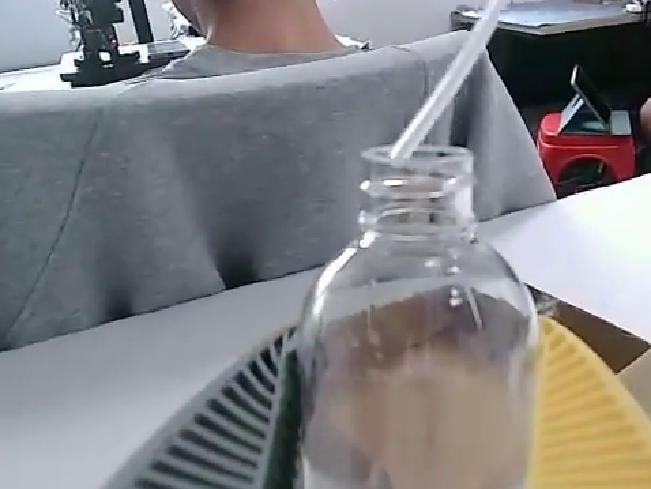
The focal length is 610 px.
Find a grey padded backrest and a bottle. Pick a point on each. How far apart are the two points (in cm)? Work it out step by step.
Grey padded backrest: at (116, 202), depth ≈ 42.7 cm
Bottle: at (420, 328), depth ≈ 9.7 cm
Difference across the image ≈ 19.6 cm
Depth difference = 42.7 - 9.7 = 33.0 cm
Straight-line distance = sqrt(difference across the image^2 + depth difference^2) = sqrt(19.6^2 + 33.0^2) = 38.4 cm
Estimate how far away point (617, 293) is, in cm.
41.7
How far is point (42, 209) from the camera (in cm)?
41.1
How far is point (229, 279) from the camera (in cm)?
49.3
